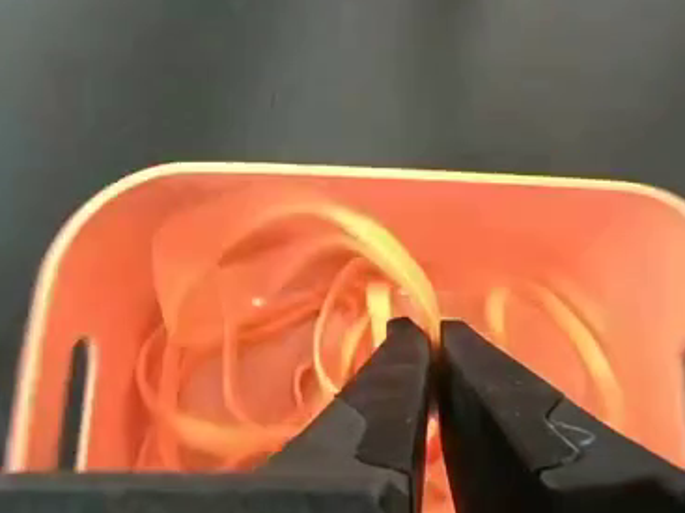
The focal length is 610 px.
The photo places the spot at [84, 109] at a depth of 18.9 centimetres.
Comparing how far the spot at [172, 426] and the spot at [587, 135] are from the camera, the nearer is the spot at [172, 426].
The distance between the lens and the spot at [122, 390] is 14.9 centimetres.
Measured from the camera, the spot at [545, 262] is 16.5 centimetres away.
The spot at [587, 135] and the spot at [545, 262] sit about 6.2 centimetres from each other.
